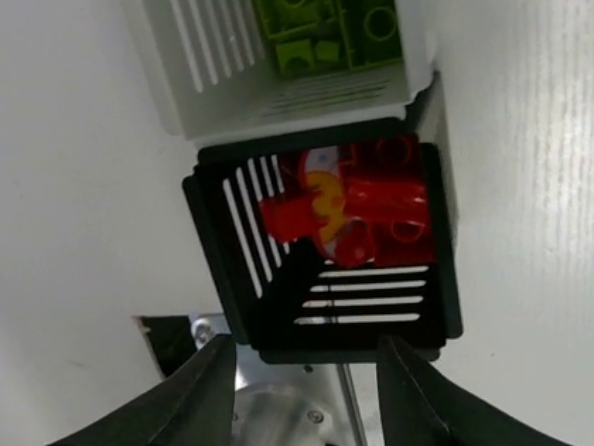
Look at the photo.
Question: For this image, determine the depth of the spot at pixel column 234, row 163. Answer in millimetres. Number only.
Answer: 214

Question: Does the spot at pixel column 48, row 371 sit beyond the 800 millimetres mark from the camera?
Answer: nope

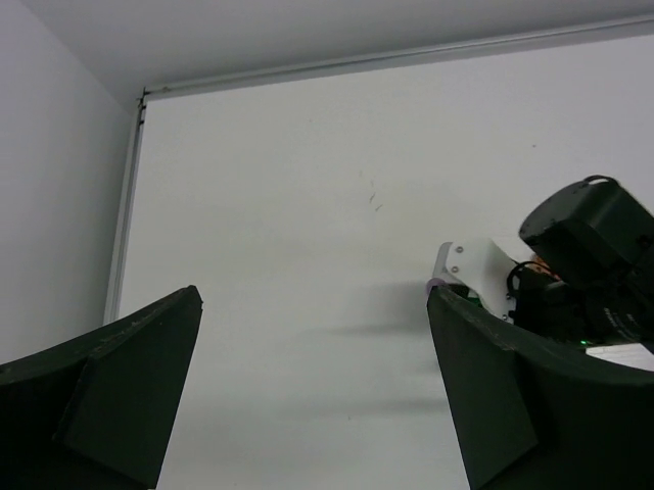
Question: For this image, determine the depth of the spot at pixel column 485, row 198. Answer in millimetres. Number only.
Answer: 517

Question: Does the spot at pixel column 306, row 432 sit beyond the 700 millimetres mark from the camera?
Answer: nope

